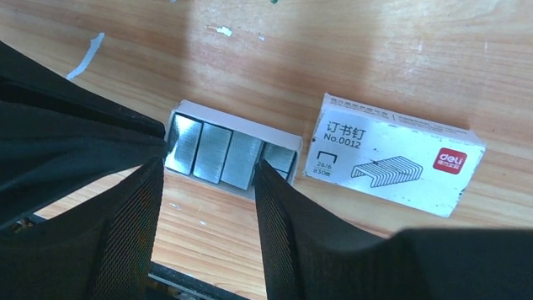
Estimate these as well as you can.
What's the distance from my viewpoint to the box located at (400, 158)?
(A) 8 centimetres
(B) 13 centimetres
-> (B) 13 centimetres
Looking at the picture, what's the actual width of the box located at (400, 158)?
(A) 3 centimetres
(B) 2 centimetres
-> (A) 3 centimetres
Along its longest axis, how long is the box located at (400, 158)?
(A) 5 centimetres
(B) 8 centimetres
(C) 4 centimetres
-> (A) 5 centimetres
